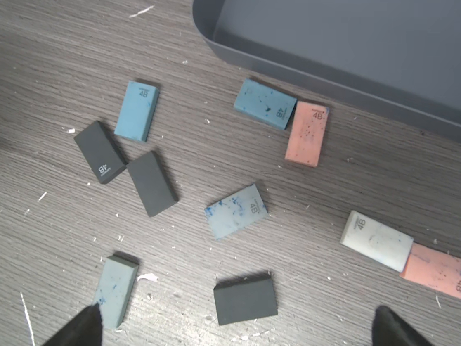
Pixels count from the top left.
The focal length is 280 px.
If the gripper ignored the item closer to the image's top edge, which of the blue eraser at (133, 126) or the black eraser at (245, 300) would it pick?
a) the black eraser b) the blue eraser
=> a
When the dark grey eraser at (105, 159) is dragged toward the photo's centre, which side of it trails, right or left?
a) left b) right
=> a
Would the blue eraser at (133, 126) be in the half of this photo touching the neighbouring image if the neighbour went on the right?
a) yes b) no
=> b
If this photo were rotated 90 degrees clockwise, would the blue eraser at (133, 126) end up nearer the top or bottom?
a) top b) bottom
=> a
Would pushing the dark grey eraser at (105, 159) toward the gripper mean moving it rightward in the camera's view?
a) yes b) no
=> a
